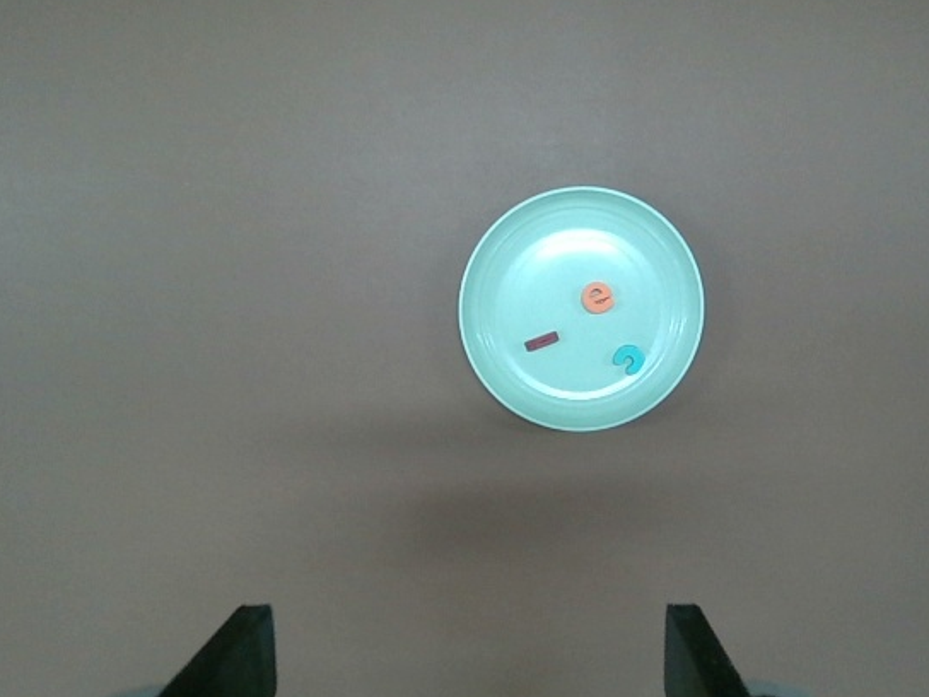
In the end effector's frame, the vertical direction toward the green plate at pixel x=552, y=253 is up.
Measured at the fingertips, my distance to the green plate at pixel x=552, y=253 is 41.5 centimeters.
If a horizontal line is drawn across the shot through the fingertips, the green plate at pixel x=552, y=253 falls above it.
